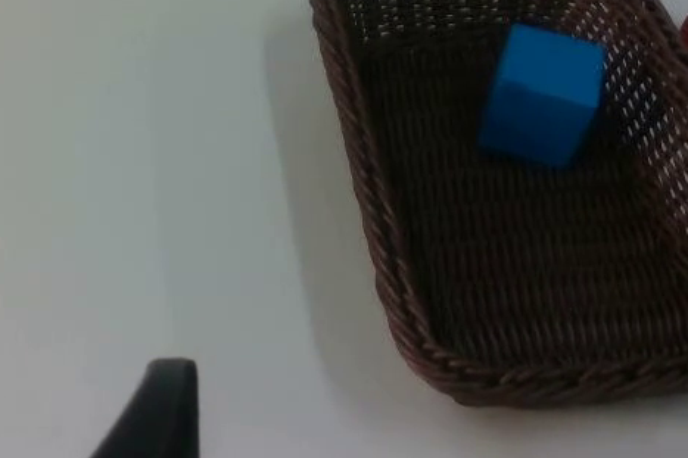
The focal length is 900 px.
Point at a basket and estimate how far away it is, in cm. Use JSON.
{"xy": [370, 212], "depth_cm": 41.2}
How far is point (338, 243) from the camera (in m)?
0.486
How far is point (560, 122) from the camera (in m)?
0.469
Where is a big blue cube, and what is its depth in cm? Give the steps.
Location: (541, 93)
Opposite edges: (526, 160), (562, 36)
Size in the image = sqrt((562 - 526)**2 + (160 - 36)**2) = 129 px
True size ~ 6.9 cm
Depth = focal length * true size / size in the image = 900 * 6.9 / 129 = 48.1 cm
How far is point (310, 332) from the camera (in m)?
0.452
